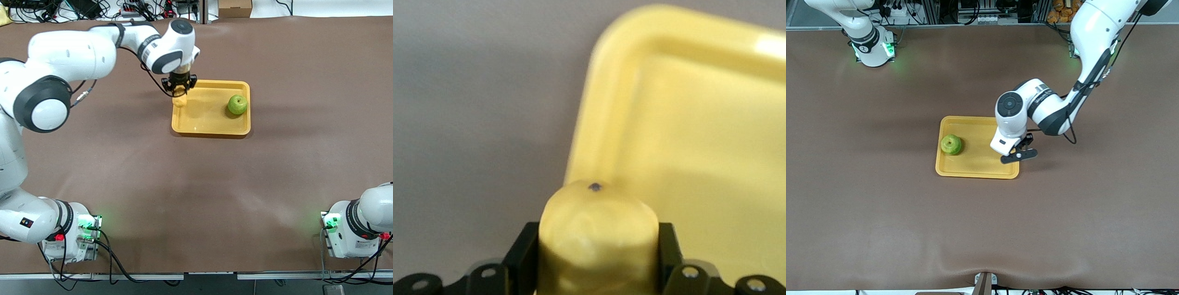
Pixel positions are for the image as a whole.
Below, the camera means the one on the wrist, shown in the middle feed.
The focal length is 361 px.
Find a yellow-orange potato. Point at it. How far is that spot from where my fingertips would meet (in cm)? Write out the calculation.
Where the fingertips would meet: at (599, 257), depth ≈ 16.4 cm
Yellow-orange potato: at (596, 224), depth ≈ 12.7 cm
Ahead = object depth - fingertip depth = 12.7 - 16.4 = -3.7 cm
Right of the fingertips ≈ 0.1 cm
Down from the fingertips ≈ -2.6 cm
Distance = sqrt(ahead^2 + right^2 + down^2) = sqrt((-3.7)^2 + 0.1^2 + (-2.6)^2) = 4.5 cm
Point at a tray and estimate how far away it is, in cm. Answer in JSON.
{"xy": [767, 164], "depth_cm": 21.5}
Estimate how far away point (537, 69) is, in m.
0.221
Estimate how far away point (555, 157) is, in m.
0.230
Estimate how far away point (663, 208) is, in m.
0.225
